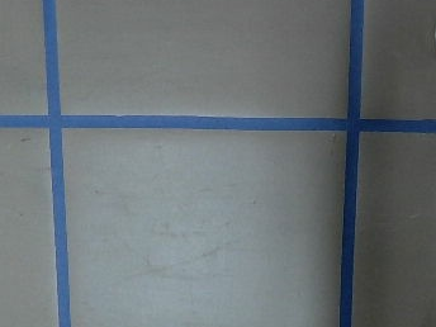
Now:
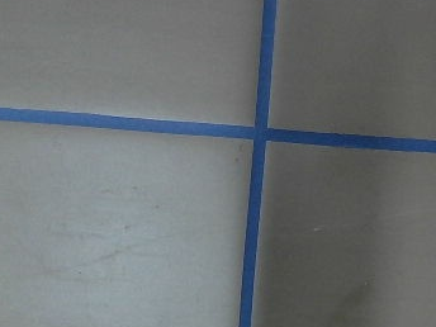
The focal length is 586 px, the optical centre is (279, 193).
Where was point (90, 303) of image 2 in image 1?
[195, 299]
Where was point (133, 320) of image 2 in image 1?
[237, 314]
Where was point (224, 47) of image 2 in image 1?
[314, 42]
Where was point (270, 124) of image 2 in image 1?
[363, 115]
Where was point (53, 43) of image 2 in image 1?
[150, 50]
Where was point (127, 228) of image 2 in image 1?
[227, 225]
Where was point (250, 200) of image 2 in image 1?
[345, 192]
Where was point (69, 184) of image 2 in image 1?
[170, 185]
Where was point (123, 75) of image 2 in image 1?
[217, 76]
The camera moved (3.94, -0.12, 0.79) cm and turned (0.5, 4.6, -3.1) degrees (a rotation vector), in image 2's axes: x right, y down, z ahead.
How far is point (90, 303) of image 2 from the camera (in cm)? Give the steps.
Match in image 1: (195, 299)
Lens distortion: small
Corrected for the turn = (195, 299) rotated by (-0.5, -4.6, 3.1) degrees = (140, 300)
Parallax in x = 140 - 90 = 50 px
Pixels from centre = 140 - 279 = -139 px
Depth = (focal length · move right - pixels from centre · move ahead) / parallax = (586 · 3.94 - (-139) · 0.79) / 50 = (2308.84 - (-109.81)) / 50 = 2418.65 / 50 = 48.4 cm
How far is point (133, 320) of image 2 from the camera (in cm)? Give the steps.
Match in image 1: (237, 314)
Lens distortion: small
Corrected for the turn = (237, 314) rotated by (-0.5, -4.6, 3.1) degrees = (183, 317)
Parallax in x = 183 - 133 = 50 px
Pixels from centre = 183 - 279 = -96 px
Depth = (focal length · move right - pixels from centre · move ahead) / parallax = (586 · 3.94 - (-96) · 0.79) / 50 = (2308.84 - (-75.84)) / 50 = 2384.68 / 50 = 47.7 cm
